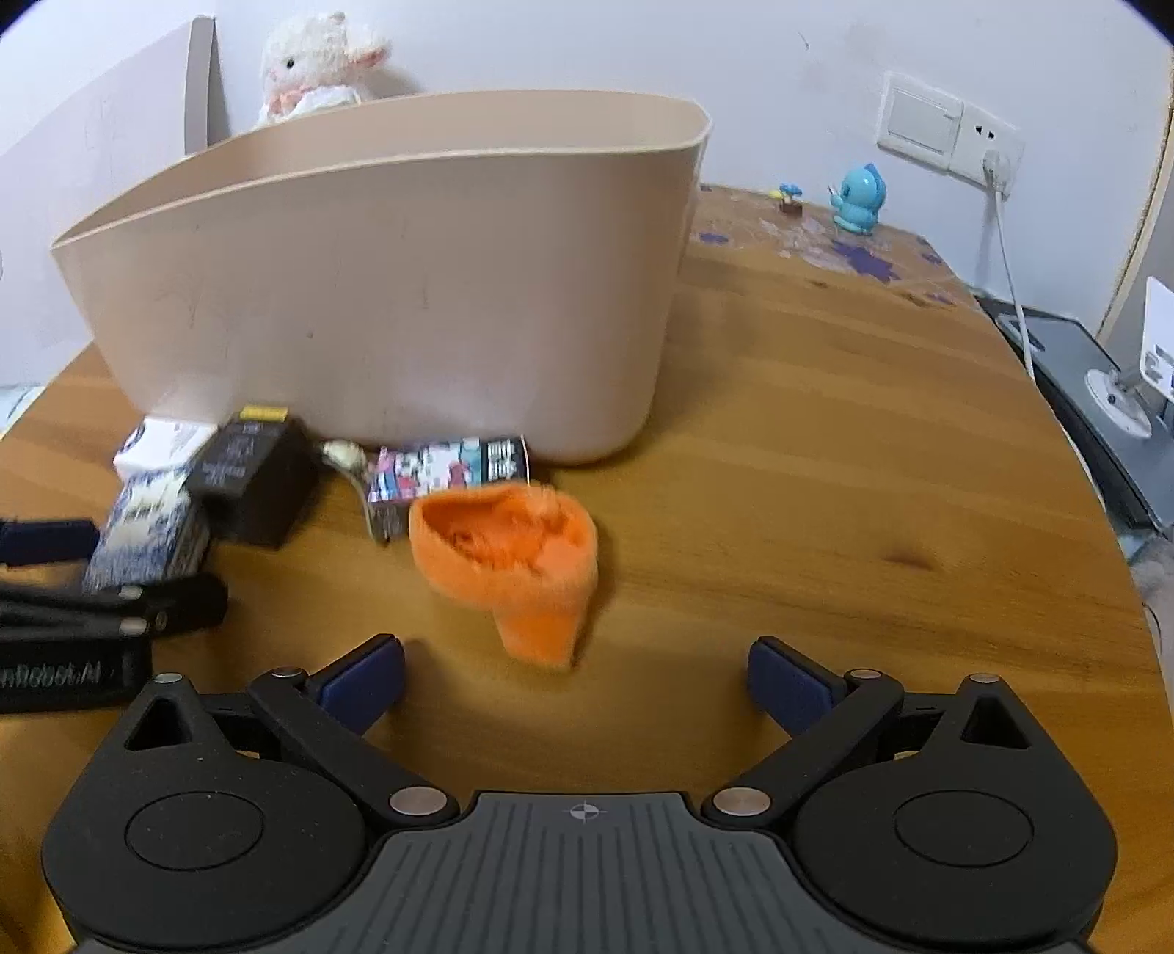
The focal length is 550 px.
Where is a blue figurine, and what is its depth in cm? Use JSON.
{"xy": [862, 194], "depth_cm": 39.3}
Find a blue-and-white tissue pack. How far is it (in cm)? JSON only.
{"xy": [156, 534], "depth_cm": 15.1}
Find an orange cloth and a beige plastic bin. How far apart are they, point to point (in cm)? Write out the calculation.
Orange cloth: pixel (511, 551), depth: about 15.4 cm
Beige plastic bin: pixel (401, 269), depth: about 13.1 cm
Gap in the image plane: about 8.2 cm
Depth gap = 15.4 - 13.1 = 2.3 cm
Straight-line distance = sqrt(gap in the image plane^2 + depth gap^2) = sqrt(8.2^2 + 2.3^2) = 8.5 cm
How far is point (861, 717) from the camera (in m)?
0.07
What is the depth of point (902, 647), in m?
0.16
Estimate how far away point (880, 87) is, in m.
0.36
